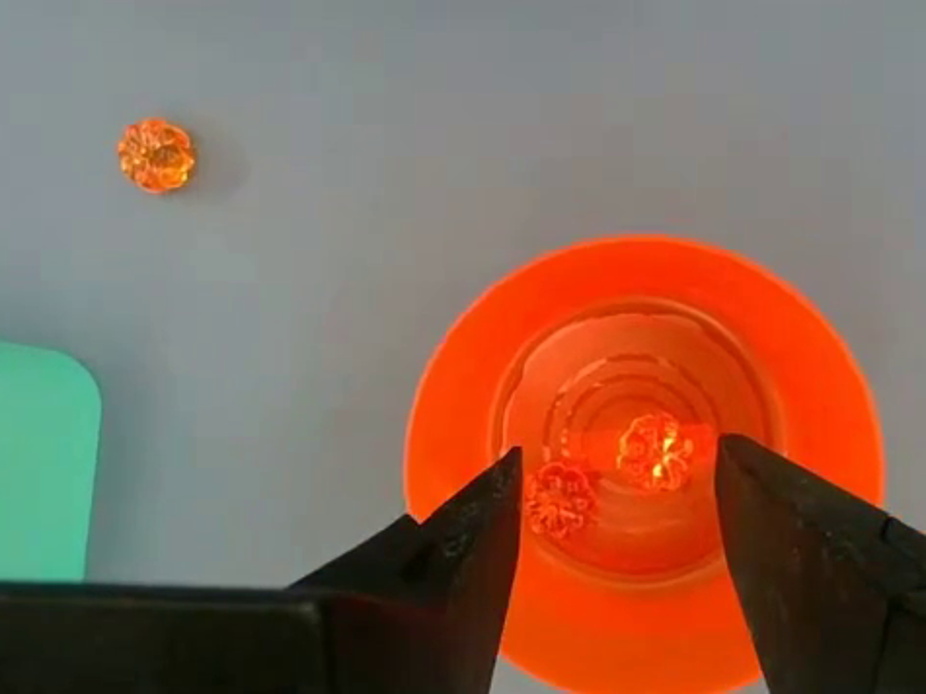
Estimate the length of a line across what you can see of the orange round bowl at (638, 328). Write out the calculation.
Physical size ≈ 11.6 cm
Edge pixels: (503, 648), (765, 272)
Apparent size = √((765 - 503)² + (648 - 272)²) = 458 px
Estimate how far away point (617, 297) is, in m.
0.181
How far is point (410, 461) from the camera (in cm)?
15.8
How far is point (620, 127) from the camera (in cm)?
19.6
